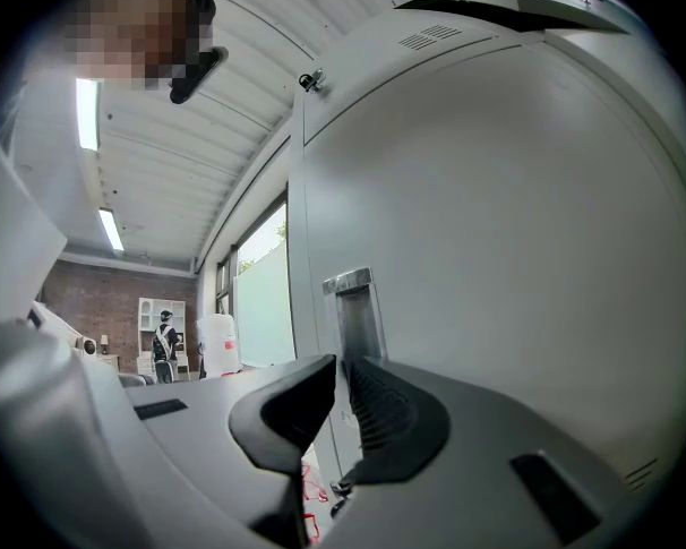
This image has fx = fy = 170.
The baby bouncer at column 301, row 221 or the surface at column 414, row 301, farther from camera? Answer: no baby bouncer visible
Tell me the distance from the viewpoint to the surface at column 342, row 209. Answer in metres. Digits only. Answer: 0.131
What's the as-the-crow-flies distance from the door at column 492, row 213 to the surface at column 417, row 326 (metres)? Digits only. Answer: 0.077
